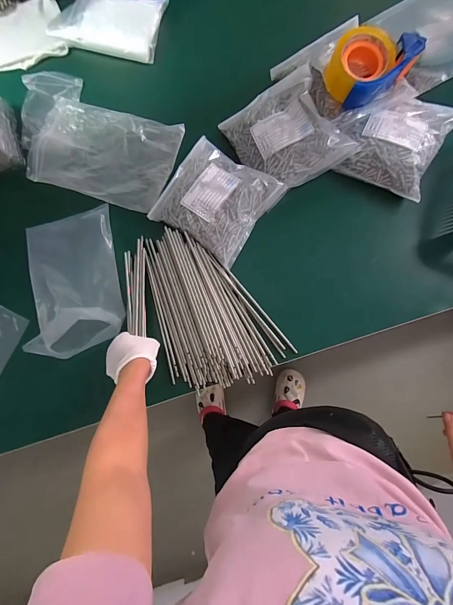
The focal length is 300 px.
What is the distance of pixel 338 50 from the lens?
1.597 ft

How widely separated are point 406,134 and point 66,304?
2.242ft

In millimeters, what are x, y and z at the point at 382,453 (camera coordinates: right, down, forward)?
(214, 207, 411)

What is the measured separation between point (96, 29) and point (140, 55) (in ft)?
0.305

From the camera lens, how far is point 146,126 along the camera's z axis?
0.604 m

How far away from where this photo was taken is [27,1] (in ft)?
2.154

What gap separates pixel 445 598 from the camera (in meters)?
0.175

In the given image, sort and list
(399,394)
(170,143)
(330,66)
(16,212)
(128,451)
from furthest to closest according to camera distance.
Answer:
(399,394), (16,212), (170,143), (330,66), (128,451)

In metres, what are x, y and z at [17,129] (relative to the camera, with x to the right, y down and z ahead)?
(-0.448, -0.370, 0.641)

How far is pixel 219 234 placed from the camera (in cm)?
53.6

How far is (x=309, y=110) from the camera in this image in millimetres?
532

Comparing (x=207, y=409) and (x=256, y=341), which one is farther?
(x=207, y=409)

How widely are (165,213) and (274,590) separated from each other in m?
0.533

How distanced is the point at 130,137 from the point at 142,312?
35.4 cm

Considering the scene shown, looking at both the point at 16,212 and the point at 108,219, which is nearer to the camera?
the point at 108,219

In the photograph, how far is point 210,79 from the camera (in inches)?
26.51

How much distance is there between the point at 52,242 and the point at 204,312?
1.135 ft

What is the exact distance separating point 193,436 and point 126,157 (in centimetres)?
92.3

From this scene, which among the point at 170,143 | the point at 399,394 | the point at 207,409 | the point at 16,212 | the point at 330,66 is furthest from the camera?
the point at 399,394

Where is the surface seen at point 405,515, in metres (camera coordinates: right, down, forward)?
(0.163, 0.195, 0.274)

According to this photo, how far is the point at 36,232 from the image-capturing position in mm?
610

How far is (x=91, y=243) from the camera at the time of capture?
59.0cm
